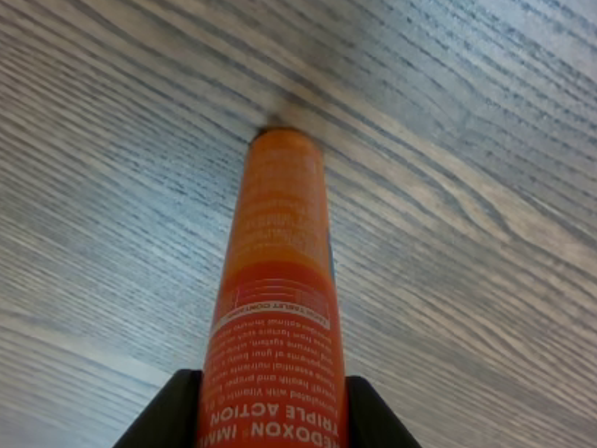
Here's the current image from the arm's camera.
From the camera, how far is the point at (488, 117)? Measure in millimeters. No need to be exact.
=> 157
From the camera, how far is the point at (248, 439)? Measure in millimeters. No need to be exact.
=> 67
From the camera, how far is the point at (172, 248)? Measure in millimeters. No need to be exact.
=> 189
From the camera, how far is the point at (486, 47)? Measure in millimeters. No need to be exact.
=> 145
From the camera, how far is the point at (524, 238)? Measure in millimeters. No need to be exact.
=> 180
